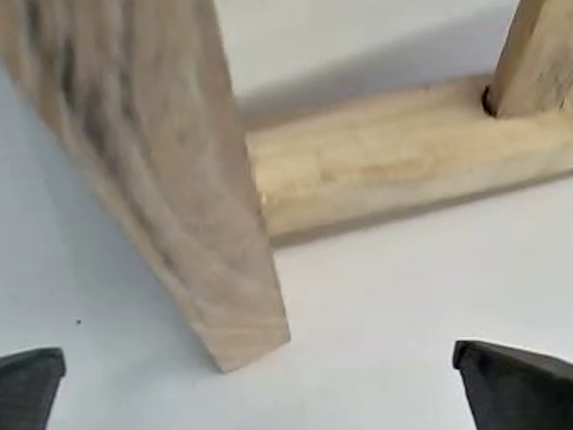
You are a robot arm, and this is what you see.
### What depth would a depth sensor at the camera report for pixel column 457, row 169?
The camera is 174mm from pixel column 457, row 169.

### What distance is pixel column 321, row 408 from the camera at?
Around 142mm.

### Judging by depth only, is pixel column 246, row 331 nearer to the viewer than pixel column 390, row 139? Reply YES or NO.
YES

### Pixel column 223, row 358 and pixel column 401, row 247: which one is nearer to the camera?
Pixel column 223, row 358.

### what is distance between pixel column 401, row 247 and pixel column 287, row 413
71mm or so.

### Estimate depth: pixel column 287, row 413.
Depth: 142mm.

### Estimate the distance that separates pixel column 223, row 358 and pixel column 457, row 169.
Around 99mm, point to point.

